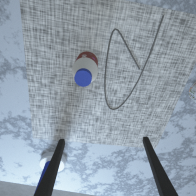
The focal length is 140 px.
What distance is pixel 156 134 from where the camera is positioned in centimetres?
47.3

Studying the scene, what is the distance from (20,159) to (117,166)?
0.36 m

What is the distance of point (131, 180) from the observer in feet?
1.97

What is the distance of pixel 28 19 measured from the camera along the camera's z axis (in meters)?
0.31

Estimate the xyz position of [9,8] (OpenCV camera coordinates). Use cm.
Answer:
(-18.4, -18.7, 29.8)

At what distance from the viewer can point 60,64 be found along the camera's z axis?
35.5 centimetres

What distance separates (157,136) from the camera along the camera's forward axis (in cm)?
47.7

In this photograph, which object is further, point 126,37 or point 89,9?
point 126,37

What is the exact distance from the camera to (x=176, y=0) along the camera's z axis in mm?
285

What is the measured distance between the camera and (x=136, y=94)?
0.40 meters

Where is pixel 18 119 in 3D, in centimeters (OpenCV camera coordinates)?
(-23.8, 6.4, 44.1)

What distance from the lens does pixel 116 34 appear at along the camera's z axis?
320 millimetres

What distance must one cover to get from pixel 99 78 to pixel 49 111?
0.593ft

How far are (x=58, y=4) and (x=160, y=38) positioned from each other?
0.778ft

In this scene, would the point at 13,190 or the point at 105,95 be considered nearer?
the point at 105,95

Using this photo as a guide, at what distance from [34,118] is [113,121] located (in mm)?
242

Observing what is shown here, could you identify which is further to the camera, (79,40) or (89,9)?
(79,40)

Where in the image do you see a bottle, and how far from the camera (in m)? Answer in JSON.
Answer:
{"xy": [85, 68], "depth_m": 0.248}
